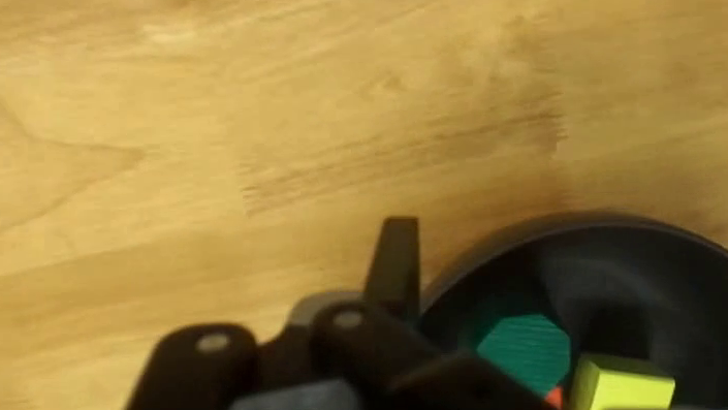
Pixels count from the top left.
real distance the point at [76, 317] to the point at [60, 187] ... 2.2in
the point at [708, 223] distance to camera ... 12.5in
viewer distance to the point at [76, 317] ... 13.3in
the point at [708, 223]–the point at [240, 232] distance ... 7.9in
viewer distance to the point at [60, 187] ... 12.6in
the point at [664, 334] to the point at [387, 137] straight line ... 5.7in
